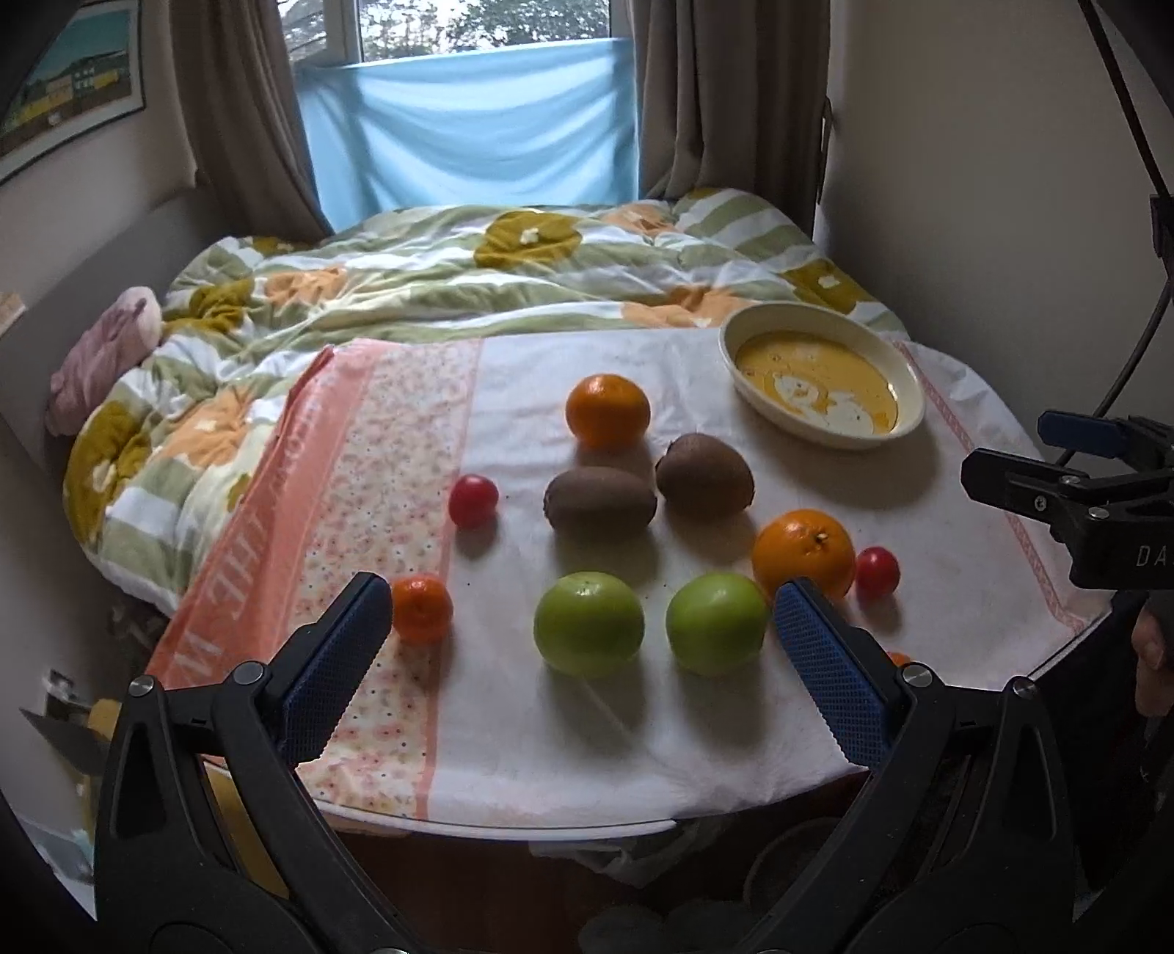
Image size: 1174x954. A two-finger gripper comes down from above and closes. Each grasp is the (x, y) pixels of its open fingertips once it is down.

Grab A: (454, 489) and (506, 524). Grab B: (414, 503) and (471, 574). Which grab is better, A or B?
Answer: A

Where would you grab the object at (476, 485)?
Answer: [[434, 523], [516, 495]]

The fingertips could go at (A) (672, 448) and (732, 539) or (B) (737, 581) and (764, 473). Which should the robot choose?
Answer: A

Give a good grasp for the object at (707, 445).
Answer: [[646, 462], [767, 517]]

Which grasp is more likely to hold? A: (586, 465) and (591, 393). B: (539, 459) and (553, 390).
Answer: A

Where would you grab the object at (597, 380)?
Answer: [[551, 440], [661, 415]]

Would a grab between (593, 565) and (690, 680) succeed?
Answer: No

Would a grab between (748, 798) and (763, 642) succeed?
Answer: No

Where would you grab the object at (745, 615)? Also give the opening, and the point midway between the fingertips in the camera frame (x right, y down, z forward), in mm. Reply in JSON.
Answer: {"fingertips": [[670, 572], [762, 689]], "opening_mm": 81, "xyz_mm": [65, 91, 208]}

